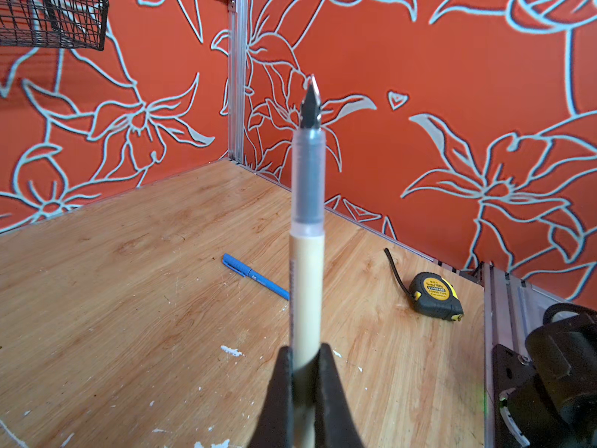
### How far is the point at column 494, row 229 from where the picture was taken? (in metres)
0.517 m.

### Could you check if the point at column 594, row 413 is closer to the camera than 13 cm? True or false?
False.

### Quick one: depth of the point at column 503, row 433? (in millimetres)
295 mm.

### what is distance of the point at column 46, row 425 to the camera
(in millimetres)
249 mm.

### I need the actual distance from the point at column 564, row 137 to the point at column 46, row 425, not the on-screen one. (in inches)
30.1 in.

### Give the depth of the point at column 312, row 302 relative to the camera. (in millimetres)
80 mm.

